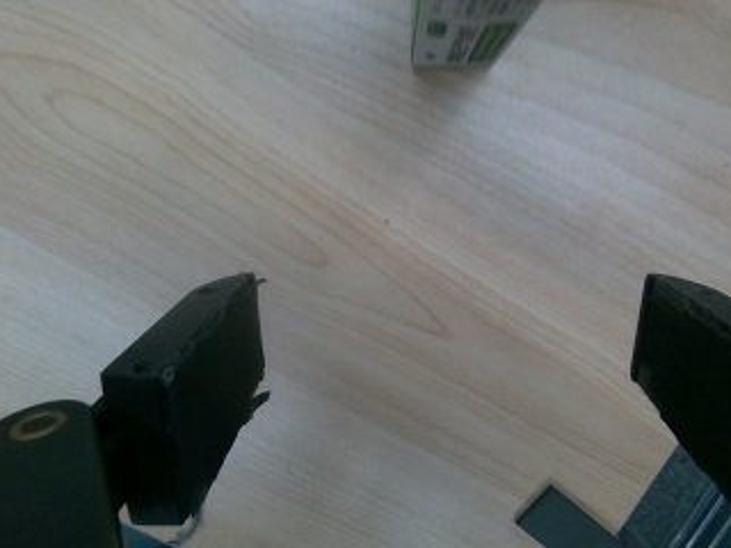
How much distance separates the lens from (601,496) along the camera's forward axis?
0.183m

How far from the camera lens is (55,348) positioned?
18.2 centimetres

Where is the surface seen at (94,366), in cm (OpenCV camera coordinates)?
(-9.4, 3.2, 18.2)

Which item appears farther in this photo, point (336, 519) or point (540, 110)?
point (336, 519)

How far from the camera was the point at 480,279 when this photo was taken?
172mm

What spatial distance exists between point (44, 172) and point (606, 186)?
189mm

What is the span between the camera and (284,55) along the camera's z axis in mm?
163

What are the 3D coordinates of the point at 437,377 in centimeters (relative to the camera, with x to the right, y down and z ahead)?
(2.6, 3.8, 17.8)

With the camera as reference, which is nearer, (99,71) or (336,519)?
(99,71)

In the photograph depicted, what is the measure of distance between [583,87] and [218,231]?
0.435 feet

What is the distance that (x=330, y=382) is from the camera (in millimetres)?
180

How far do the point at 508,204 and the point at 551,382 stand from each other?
2.65 inches

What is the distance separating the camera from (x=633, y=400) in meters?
0.177

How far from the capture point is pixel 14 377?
0.184 metres

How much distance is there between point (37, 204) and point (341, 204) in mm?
101

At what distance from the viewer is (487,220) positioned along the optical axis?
6.64 inches
